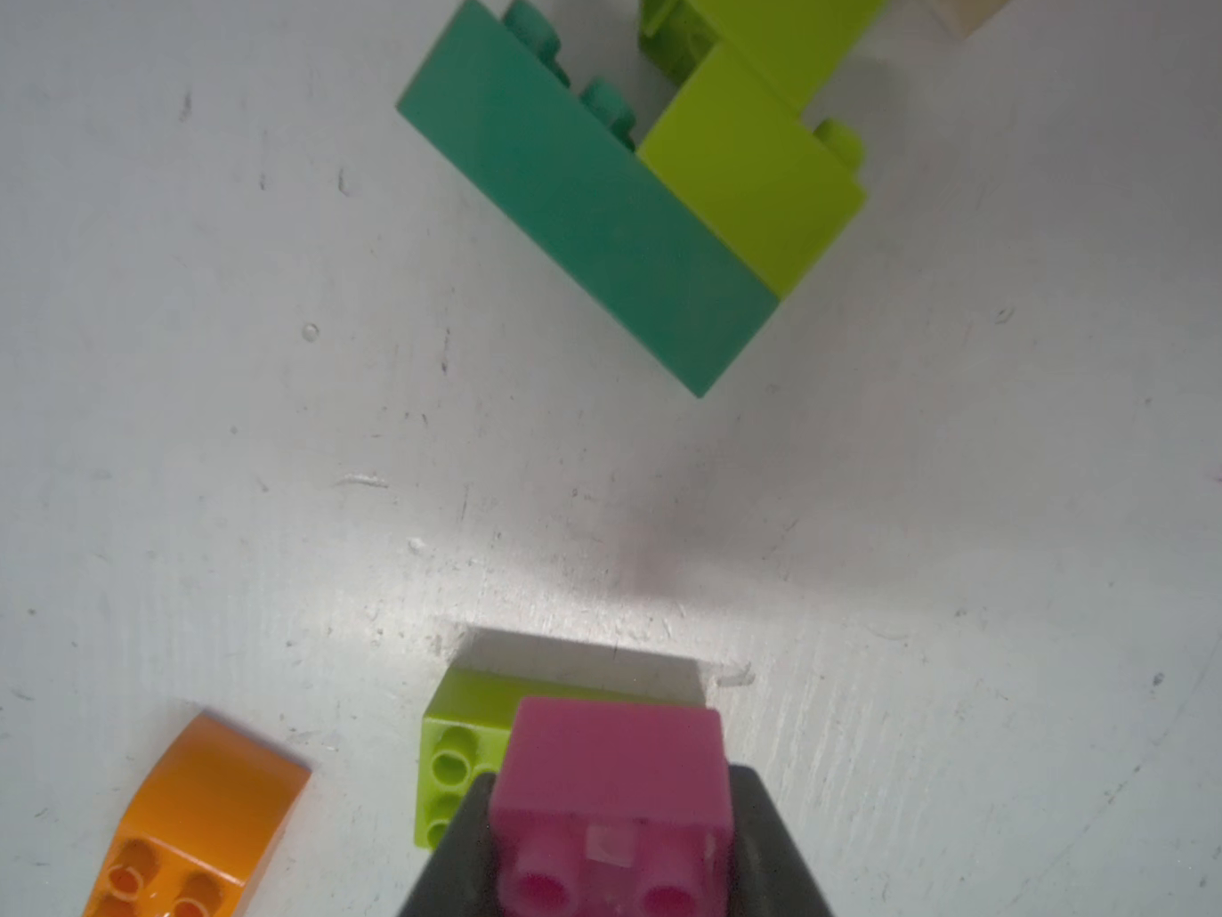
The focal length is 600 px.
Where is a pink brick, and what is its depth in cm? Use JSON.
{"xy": [614, 767], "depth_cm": 8.7}
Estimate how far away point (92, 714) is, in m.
0.149
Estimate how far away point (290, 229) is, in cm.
12.3
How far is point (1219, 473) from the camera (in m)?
0.126
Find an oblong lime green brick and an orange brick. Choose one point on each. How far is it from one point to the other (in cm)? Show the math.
Oblong lime green brick: at (464, 732), depth ≈ 13.0 cm
Orange brick: at (196, 831), depth ≈ 13.8 cm
Offset across the image ≈ 6.8 cm
Depth offset = 13.8 - 13.0 = 0.8 cm
Total distance = √(offset across the image² + depth offset²) = √(6.8² + 0.8²) = 6.8 cm
